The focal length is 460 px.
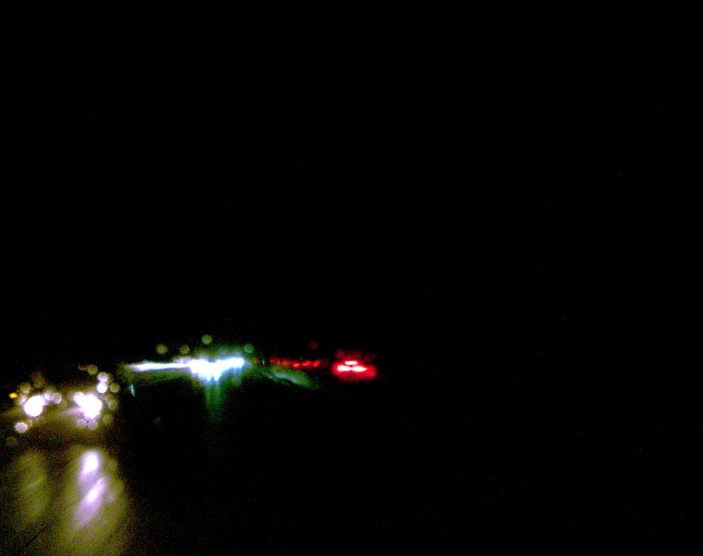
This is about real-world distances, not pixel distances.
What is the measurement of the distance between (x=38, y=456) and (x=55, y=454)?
1.48 feet

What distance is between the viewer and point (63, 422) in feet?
25.4

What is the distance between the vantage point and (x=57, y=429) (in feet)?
25.2

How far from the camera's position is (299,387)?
20.6 metres

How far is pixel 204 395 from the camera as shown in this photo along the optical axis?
1896 centimetres

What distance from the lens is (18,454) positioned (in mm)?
6922

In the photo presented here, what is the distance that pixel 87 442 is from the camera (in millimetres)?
8034

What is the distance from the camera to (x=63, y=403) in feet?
26.0

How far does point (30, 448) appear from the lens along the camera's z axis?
289 inches

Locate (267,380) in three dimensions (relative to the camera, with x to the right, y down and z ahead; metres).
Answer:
(-5.55, 6.83, 30.38)

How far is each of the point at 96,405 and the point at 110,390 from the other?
33.7 inches

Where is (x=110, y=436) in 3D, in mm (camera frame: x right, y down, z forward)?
(-5058, 3310, 8583)

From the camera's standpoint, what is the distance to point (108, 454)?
7.11 meters

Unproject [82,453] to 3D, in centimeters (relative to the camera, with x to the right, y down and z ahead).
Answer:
(-509, 328, 753)
